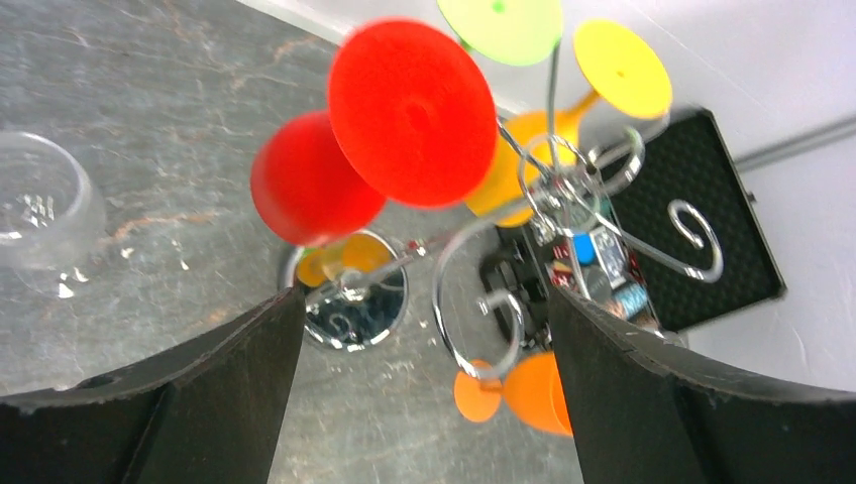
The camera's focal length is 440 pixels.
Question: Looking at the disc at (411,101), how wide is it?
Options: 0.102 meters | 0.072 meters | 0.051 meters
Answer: 0.072 meters

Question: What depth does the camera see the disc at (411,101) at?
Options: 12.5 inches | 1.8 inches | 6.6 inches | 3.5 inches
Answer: 6.6 inches

